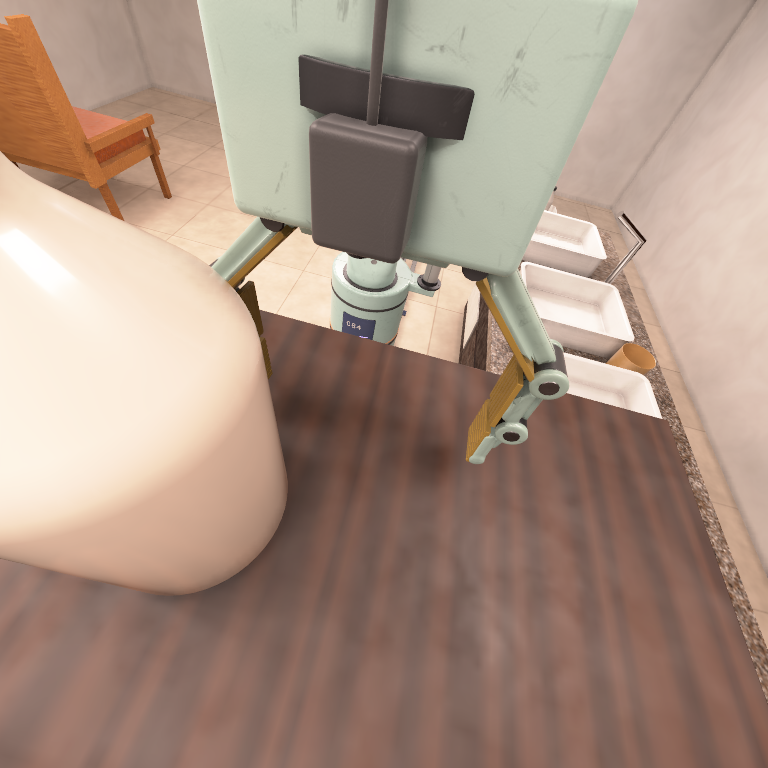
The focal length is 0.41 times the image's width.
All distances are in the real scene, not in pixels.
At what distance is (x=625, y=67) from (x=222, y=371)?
5.718 m

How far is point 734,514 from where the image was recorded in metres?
2.194

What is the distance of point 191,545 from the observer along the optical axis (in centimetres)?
14.3

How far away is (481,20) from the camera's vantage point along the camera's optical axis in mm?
86

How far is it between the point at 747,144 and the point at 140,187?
5520mm

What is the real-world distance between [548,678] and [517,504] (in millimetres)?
110

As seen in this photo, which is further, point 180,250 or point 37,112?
point 37,112

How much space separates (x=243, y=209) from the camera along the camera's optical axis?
5.43 inches

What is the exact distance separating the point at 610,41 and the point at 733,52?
18.620ft

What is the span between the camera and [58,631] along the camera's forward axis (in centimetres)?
19.4

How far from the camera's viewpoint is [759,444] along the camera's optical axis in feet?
7.223

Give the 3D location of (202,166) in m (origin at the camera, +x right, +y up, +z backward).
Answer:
(-2.012, 2.411, -3.756)

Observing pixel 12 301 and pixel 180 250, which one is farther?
pixel 180 250

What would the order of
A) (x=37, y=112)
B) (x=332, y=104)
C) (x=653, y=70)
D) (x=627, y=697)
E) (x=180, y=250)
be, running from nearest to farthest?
(x=332, y=104)
(x=180, y=250)
(x=627, y=697)
(x=37, y=112)
(x=653, y=70)

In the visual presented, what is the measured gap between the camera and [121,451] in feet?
0.292

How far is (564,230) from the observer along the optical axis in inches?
84.75

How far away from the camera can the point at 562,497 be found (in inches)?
11.49

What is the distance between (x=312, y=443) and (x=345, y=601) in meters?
0.117

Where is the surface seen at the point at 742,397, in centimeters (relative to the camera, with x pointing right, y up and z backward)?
(252.2, -9.5, -238.4)

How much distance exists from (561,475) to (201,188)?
4323 millimetres

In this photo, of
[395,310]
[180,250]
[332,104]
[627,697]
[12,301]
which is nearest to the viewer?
[12,301]

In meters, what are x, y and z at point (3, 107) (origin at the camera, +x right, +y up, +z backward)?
(-2.497, 1.815, -2.224)

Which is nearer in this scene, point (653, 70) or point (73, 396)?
point (73, 396)
